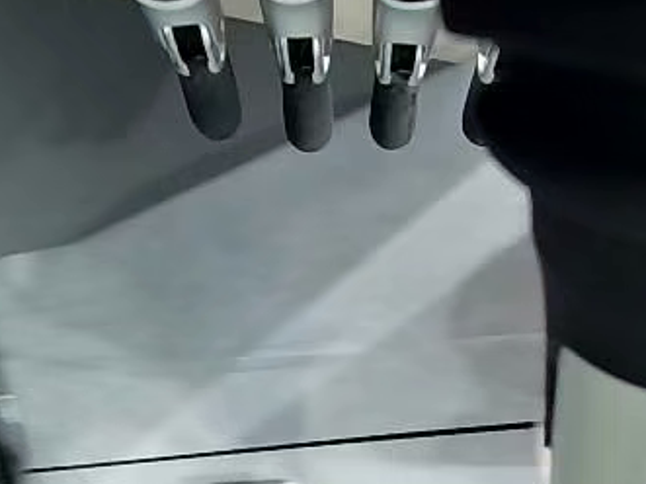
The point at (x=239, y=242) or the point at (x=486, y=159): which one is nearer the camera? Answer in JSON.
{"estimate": "point at (x=486, y=159)"}
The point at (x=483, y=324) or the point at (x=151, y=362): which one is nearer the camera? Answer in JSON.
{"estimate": "point at (x=483, y=324)"}
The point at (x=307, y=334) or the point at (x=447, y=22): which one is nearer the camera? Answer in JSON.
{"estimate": "point at (x=447, y=22)"}
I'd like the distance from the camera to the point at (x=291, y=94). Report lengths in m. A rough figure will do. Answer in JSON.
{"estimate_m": 0.16}
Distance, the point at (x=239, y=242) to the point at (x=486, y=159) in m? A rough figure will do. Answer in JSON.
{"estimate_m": 0.20}
